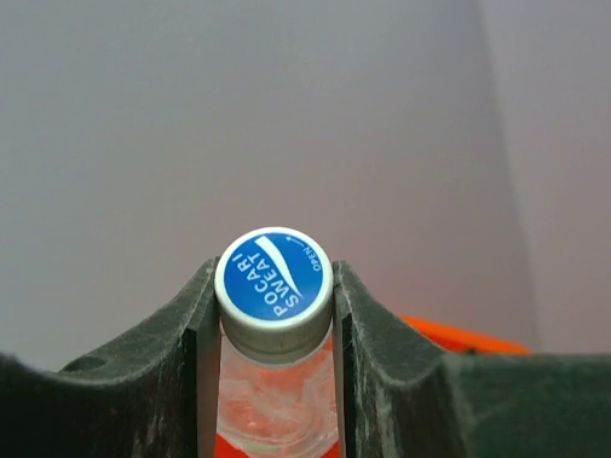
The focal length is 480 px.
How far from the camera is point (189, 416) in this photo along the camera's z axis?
8.8cm

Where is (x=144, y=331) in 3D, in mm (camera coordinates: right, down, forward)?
(-31, 20, 92)

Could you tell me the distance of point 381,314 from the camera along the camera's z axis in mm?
99

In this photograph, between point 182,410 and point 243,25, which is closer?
point 182,410

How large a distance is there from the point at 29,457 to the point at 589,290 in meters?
0.66

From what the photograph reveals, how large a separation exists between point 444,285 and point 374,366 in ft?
1.88

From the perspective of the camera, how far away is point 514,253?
24.54 inches

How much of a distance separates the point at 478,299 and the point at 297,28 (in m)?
0.41

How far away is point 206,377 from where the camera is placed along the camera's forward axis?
0.10 meters

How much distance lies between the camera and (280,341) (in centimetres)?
12.0

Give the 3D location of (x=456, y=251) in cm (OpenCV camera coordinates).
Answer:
(19.2, 2.9, 60.5)

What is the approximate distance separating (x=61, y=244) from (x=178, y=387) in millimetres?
480

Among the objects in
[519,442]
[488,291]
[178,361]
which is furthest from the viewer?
[488,291]

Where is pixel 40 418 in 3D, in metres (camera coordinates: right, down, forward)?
(-0.025, 0.018, 0.045)

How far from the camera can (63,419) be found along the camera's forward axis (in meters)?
0.05

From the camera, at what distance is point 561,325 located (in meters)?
0.62

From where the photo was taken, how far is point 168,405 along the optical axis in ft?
0.25

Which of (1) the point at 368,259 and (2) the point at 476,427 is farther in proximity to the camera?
(1) the point at 368,259

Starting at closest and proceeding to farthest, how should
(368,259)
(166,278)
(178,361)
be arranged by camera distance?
(178,361)
(166,278)
(368,259)

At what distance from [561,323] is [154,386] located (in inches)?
26.28

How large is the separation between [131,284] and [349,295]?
464 mm

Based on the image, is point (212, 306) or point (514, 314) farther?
point (514, 314)

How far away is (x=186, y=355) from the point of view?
87 mm
